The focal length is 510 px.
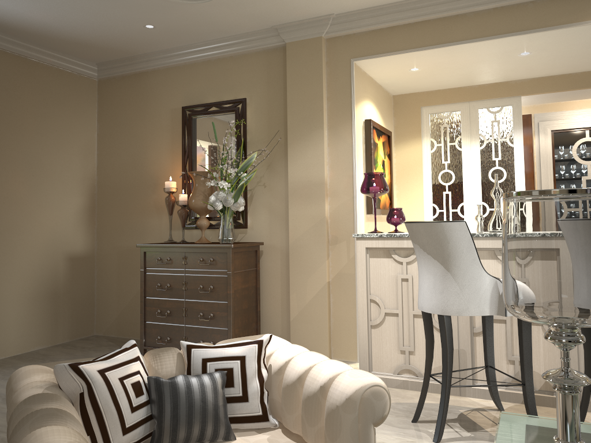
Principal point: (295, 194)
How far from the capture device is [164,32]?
382cm

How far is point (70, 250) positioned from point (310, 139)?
2255 millimetres

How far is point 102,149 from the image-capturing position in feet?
14.9

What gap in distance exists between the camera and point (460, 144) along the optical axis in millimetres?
4285

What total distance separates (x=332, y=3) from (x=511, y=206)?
260 cm

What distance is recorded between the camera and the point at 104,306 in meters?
4.44

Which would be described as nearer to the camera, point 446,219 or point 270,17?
point 270,17

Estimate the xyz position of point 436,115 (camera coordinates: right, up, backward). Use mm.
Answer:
(1210, 678, -4384)

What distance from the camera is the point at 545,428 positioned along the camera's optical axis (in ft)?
24.1

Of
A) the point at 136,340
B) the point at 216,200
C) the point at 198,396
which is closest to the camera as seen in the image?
the point at 198,396

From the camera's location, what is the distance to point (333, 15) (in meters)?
3.56

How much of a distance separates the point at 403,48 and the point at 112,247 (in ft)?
9.51

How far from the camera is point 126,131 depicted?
14.5 feet

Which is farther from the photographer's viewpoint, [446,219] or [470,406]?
[446,219]

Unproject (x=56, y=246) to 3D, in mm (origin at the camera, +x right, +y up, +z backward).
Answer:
(-1935, -426, -4145)

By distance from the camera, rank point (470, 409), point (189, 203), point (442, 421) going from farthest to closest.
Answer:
point (189, 203)
point (470, 409)
point (442, 421)

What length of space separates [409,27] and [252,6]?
41.4 inches

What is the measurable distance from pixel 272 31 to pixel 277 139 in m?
0.81

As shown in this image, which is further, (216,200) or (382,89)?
(382,89)

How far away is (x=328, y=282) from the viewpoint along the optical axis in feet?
11.6

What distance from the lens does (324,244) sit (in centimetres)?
352

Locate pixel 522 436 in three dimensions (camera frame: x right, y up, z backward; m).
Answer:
(3.27, -3.50, -7.37)

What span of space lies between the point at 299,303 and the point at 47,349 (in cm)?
202
